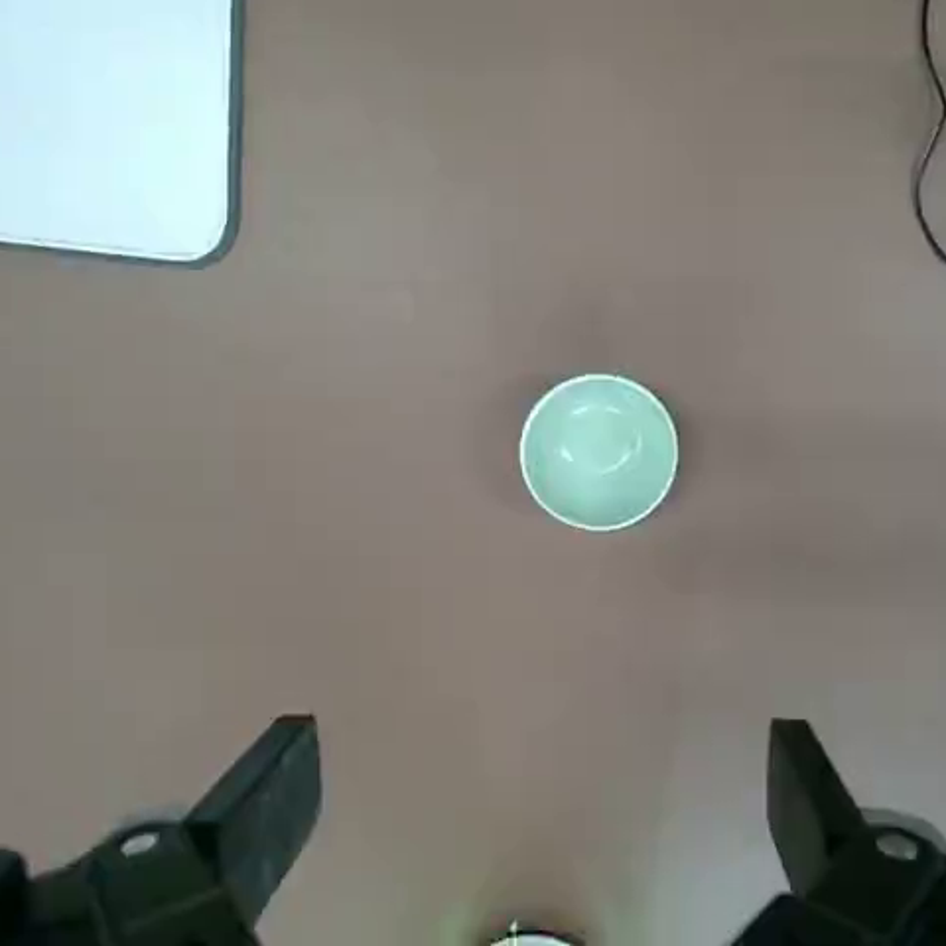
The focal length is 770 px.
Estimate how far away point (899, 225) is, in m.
0.602
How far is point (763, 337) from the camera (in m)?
0.619
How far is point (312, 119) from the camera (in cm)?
58.5
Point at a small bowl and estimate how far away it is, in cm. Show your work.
Position in the image: (598, 450)
Opposite edges: (519, 453), (678, 453)
Size in the image = 678 - 519 = 159 px
Real size: about 12.5 cm
Distance from the camera = focal length * real size / size in the image = 770 * 12.5 / 159 = 60.5 cm
